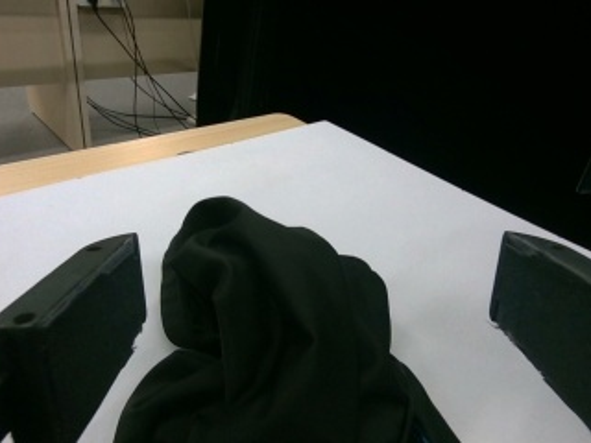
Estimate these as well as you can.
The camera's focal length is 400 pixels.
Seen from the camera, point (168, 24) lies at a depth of 1.649 m.
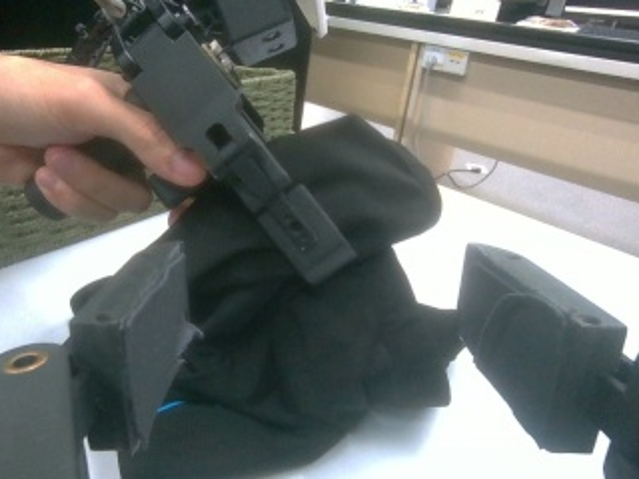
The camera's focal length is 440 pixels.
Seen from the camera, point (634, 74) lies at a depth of 1.324 m.
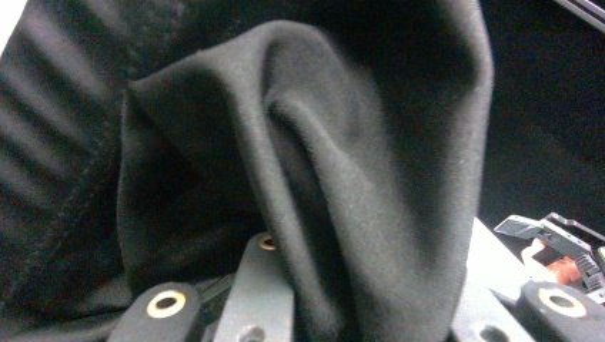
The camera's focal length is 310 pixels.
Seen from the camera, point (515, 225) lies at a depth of 0.322 m.
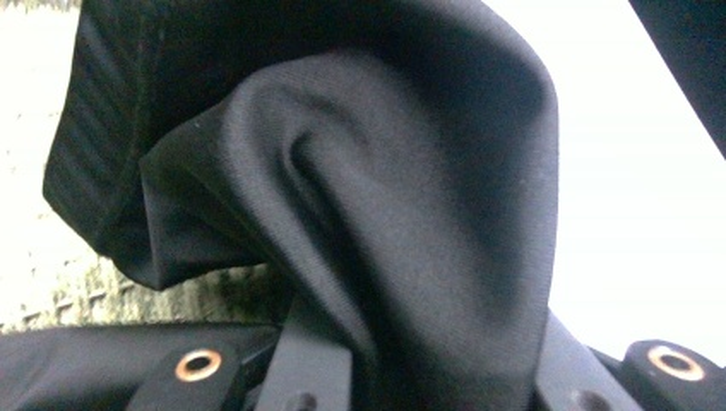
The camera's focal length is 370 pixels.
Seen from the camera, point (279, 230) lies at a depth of 0.067 m.
